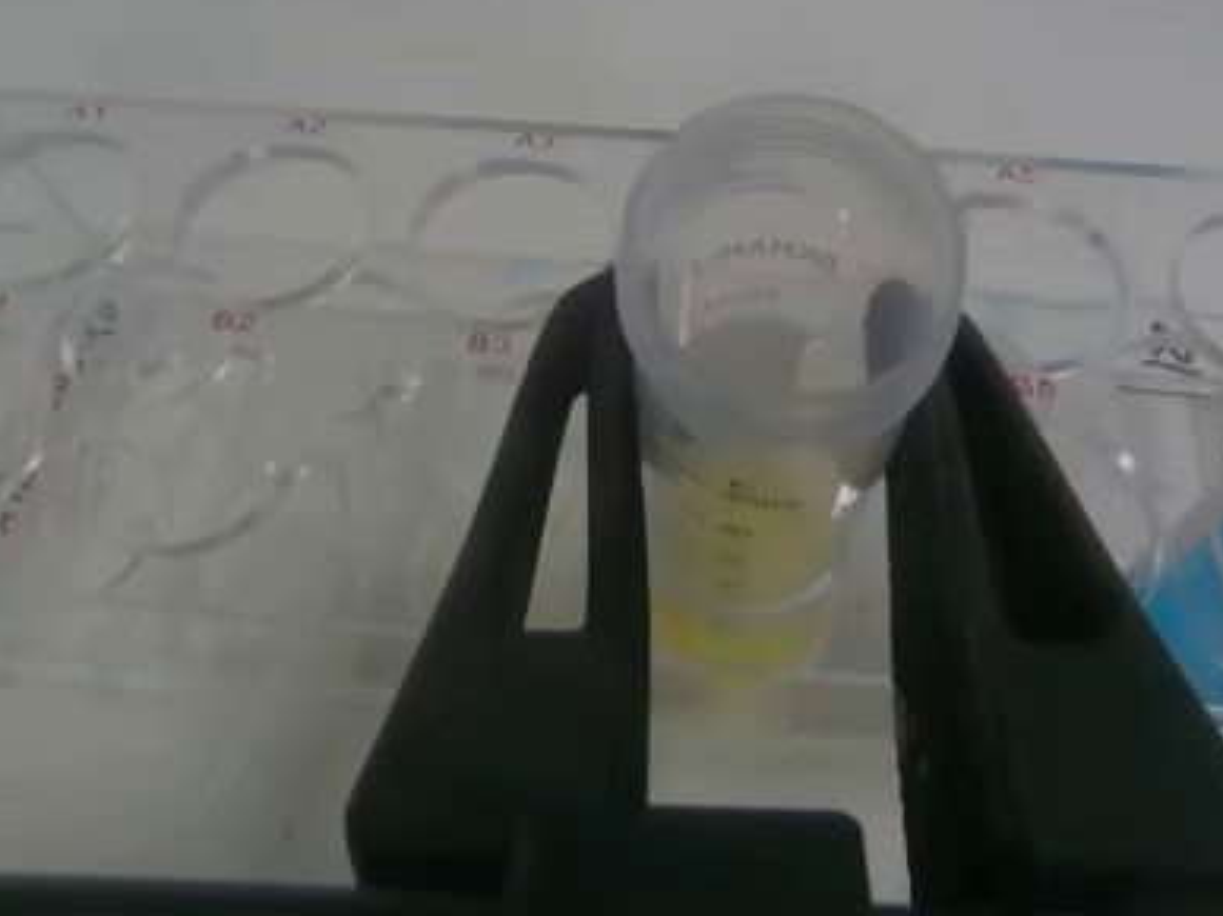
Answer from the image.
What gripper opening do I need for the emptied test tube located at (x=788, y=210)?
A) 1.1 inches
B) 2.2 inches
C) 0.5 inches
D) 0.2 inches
A)

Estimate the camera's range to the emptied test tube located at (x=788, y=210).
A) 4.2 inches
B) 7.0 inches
A)

